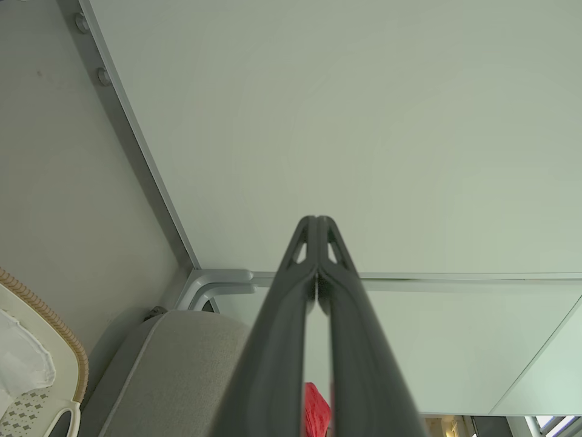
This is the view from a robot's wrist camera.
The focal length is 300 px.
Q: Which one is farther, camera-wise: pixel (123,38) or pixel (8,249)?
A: pixel (123,38)
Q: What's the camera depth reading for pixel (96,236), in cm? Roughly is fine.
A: ~66cm
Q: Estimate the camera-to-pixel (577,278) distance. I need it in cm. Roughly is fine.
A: ~76cm
